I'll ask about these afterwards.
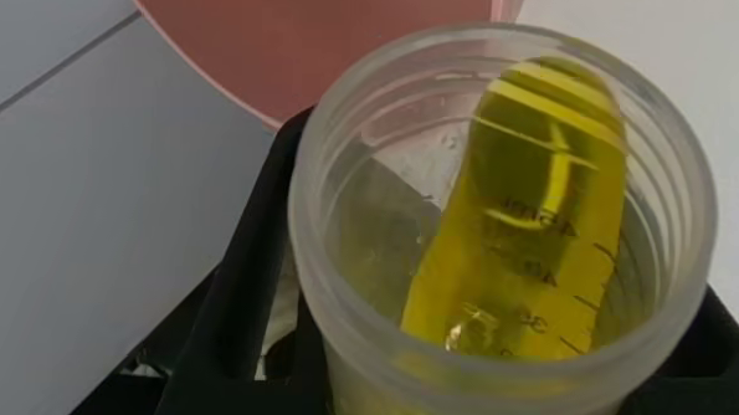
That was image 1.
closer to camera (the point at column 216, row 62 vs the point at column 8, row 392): The point at column 216, row 62.
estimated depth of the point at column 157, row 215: 57.2 centimetres.
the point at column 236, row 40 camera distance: 26.2 centimetres.
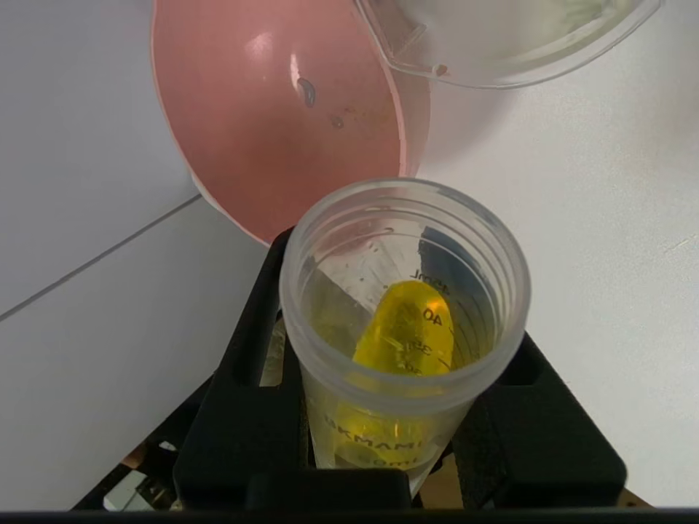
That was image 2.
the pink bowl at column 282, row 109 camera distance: 27.7 centimetres.
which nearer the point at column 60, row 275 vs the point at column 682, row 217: The point at column 682, row 217.
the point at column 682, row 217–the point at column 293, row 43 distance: 20.4 centimetres.
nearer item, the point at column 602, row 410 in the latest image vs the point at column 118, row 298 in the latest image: The point at column 602, row 410 in the latest image.
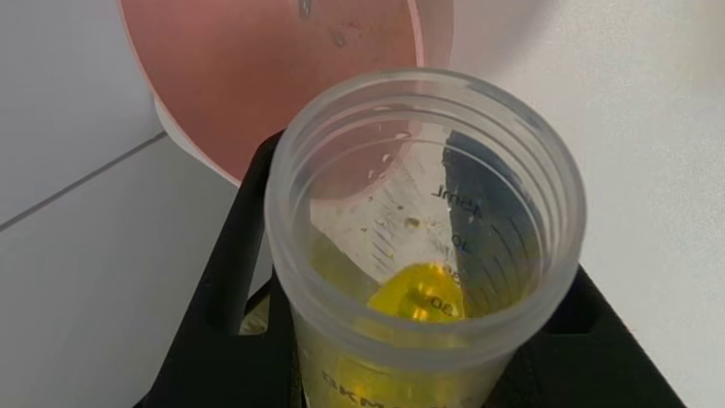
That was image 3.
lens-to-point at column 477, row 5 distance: 24.9 centimetres.
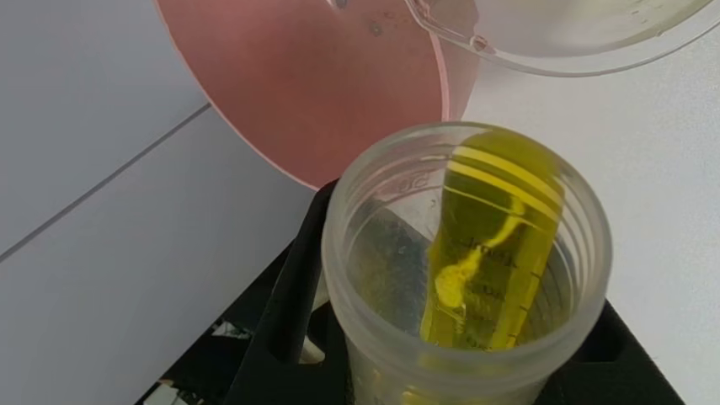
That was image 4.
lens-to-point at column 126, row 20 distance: 31.7 centimetres.
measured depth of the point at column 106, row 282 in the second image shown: 37.9 centimetres.
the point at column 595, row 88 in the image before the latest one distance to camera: 24.0 centimetres.
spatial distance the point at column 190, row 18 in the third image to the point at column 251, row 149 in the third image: 6.8 centimetres.
